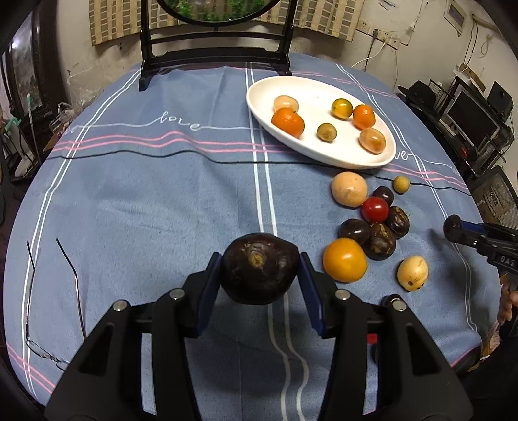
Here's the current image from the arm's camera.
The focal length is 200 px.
For the dark fruit at (259, 265), the width is 0.04 m.
